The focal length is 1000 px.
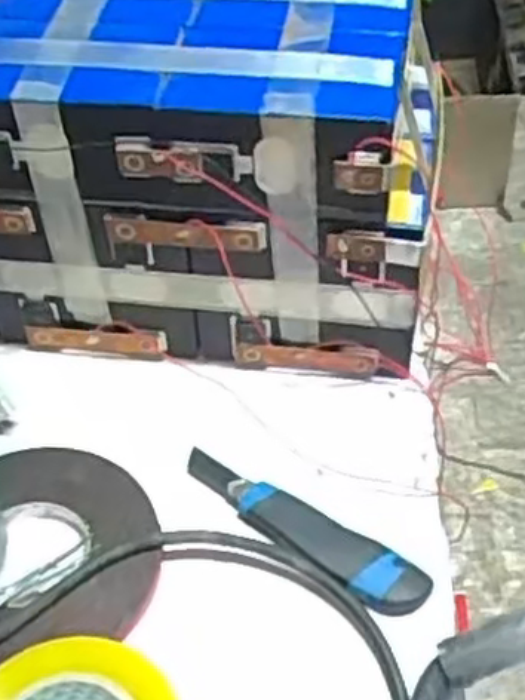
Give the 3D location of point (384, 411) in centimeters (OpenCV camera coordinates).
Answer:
(9.2, 4.6, 75.0)

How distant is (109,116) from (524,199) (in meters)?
1.517

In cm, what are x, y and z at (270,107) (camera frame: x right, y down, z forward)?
(0.5, -14.9, 61.9)

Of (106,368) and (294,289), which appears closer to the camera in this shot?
(294,289)

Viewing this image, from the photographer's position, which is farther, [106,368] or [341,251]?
[106,368]

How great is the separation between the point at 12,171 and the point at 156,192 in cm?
10.0

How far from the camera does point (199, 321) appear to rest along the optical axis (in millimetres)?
757

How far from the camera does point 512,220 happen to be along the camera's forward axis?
1.969 meters

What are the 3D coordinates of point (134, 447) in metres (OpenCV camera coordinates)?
(-0.095, 0.072, 0.742)

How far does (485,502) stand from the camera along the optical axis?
60.98 inches

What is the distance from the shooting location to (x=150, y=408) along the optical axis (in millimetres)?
756

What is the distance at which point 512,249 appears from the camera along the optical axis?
1914 millimetres

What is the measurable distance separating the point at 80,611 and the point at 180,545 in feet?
0.250

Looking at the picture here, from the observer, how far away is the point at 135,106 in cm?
63.1

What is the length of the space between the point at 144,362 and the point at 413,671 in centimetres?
30.7

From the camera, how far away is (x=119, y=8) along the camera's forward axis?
2.325ft

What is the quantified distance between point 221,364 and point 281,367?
47 mm

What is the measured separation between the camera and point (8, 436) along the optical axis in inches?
29.53

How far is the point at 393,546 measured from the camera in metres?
0.671

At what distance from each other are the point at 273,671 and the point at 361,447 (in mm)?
179
